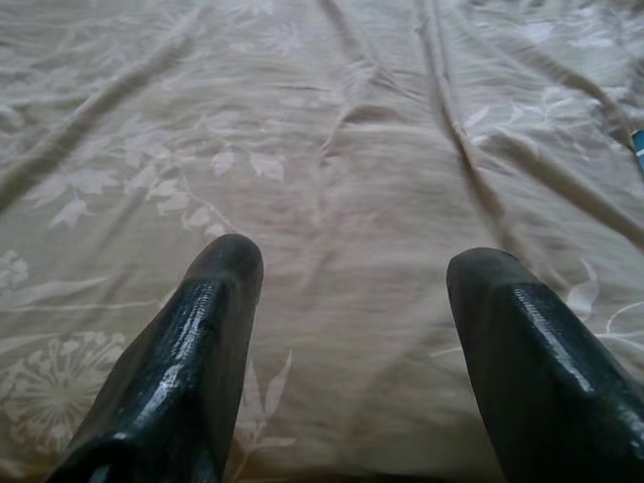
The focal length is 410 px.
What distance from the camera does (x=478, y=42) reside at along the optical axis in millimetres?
500

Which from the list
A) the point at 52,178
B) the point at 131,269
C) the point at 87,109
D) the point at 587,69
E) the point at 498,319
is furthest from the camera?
the point at 587,69

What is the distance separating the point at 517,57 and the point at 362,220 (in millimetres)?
316

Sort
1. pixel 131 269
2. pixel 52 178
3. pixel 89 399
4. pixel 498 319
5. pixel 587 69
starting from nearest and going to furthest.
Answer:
1. pixel 498 319
2. pixel 89 399
3. pixel 131 269
4. pixel 52 178
5. pixel 587 69

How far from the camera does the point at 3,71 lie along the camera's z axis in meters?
0.44

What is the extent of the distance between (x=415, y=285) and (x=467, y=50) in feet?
1.10

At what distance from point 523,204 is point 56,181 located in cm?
41.0

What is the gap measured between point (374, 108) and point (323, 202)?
0.439 ft

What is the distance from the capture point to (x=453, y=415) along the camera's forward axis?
0.27m

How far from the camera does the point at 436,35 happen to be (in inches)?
19.87

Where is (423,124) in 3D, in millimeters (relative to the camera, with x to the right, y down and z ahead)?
(98, -115, 406)

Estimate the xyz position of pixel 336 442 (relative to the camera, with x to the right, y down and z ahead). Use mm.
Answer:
(7, 134, 267)

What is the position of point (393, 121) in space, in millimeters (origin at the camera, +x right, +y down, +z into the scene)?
(69, -118, 408)

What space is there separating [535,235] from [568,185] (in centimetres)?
7.3

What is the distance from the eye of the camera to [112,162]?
0.37 meters

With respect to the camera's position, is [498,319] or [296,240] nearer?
[498,319]

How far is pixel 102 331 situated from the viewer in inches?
11.32

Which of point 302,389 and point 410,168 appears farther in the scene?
point 410,168

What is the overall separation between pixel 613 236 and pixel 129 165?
0.43m

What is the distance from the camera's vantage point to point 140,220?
0.34m

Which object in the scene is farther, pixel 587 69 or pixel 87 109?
pixel 587 69

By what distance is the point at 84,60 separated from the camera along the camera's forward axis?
456 millimetres

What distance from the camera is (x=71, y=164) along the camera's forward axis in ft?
1.21
